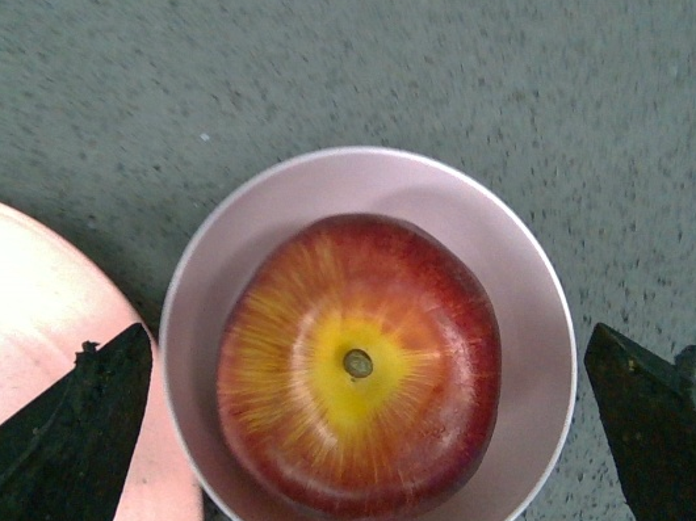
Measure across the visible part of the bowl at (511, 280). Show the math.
True span ≈ 11.3 cm
Opposite edges: (160, 351), (575, 351)
Span in pixels = 575 - 160 = 415 px
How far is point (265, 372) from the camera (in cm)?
12.3
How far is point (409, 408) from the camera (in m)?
0.119
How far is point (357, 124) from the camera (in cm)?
21.8
